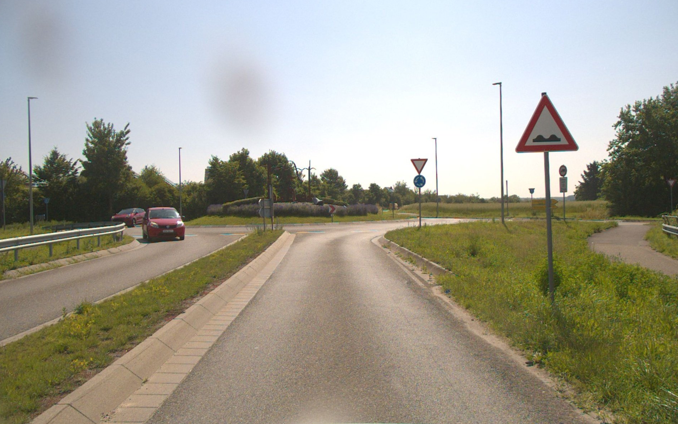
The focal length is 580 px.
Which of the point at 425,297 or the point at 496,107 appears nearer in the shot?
the point at 496,107

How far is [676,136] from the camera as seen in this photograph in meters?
60.2

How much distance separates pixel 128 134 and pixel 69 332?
62.8 metres

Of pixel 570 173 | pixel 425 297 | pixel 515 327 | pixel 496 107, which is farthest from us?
pixel 570 173

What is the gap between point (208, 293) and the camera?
793 centimetres

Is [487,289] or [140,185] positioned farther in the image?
[140,185]

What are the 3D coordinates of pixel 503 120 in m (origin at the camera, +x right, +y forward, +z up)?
(2.30, 8.02, 1.21)

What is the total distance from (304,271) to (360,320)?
5.56m

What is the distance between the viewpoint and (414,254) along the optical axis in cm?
1545

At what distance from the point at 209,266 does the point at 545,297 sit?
6.77 m

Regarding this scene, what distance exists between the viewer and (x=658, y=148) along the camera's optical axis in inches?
2314

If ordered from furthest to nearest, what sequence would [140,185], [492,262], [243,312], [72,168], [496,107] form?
[140,185]
[72,168]
[492,262]
[496,107]
[243,312]

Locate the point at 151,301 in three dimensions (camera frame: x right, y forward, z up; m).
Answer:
(-2.15, 6.66, -0.98)

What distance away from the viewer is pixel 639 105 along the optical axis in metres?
61.2

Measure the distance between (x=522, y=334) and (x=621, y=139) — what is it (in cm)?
6346

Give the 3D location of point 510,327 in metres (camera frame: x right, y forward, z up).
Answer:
(1.88, 6.33, -1.21)

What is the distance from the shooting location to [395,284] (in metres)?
9.99

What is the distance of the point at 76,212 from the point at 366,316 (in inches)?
2477

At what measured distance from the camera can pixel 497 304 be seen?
739 cm

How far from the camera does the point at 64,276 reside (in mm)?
12620

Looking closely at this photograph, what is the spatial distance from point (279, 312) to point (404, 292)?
9.17 feet

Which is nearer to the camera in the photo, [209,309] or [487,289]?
[209,309]

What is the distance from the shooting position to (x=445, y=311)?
722cm
